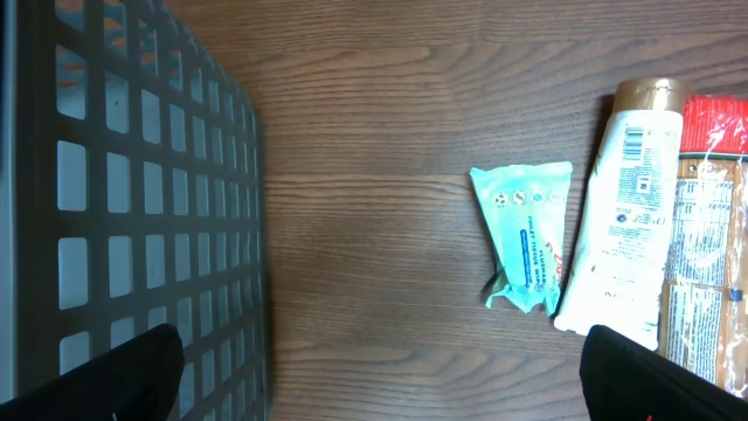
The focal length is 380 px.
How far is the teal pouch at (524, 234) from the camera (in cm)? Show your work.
Physical size ≈ 12.2 cm
Edge pixels: (520, 164), (530, 310)
Size in pixels = sqrt((530 - 520)^2 + (310 - 164)^2) = 146 px
Distance = focal length * physical size / size in pixels = 380 * 12.2 / 146 = 31.8 cm
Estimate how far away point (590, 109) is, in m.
0.34
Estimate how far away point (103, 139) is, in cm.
15.6
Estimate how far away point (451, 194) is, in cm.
35.2
